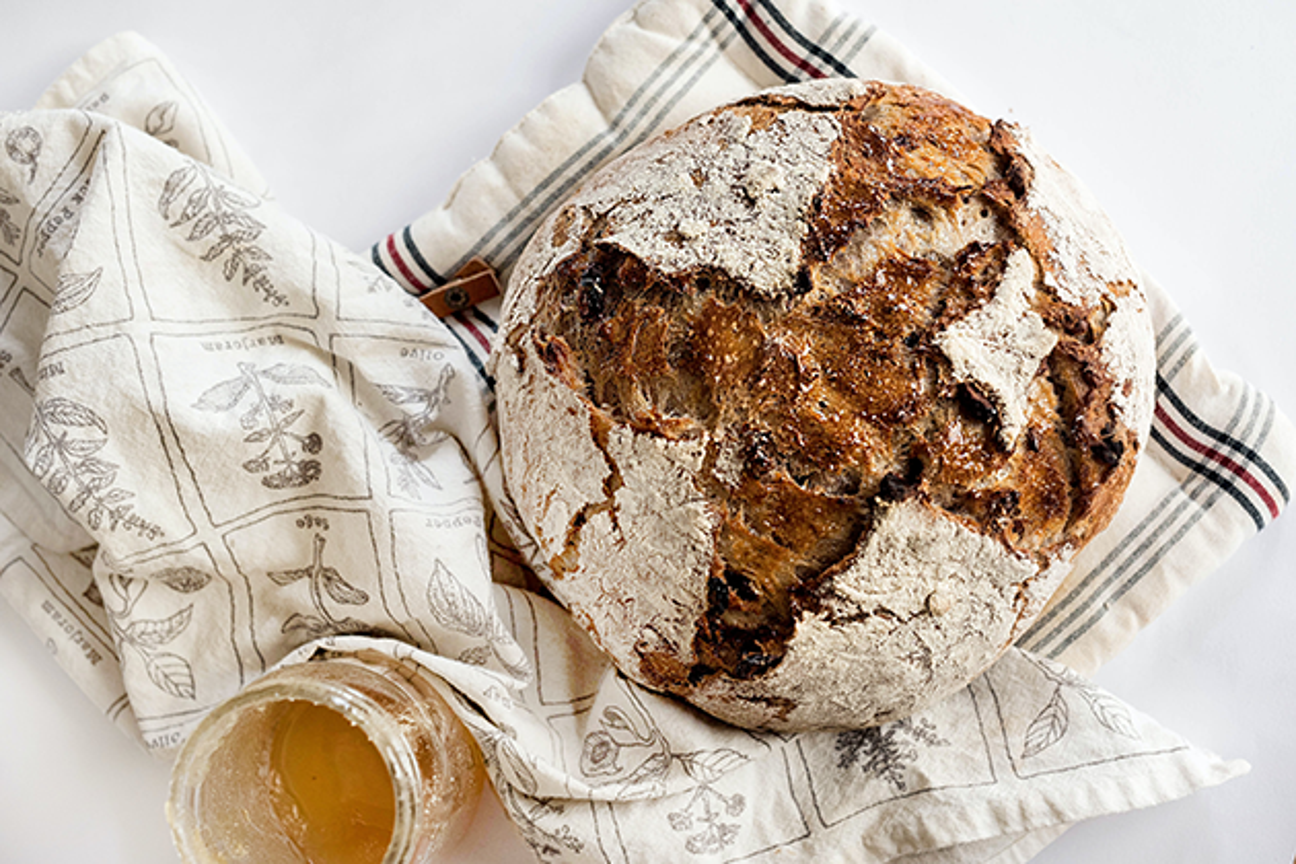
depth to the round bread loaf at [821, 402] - 444 mm.
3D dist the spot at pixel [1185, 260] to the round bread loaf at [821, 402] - 244 mm.
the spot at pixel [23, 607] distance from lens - 561 mm.
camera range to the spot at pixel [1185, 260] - 593 mm.
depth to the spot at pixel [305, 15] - 619 mm.
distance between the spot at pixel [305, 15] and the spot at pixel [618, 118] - 161 mm.
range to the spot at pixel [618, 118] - 581 mm.
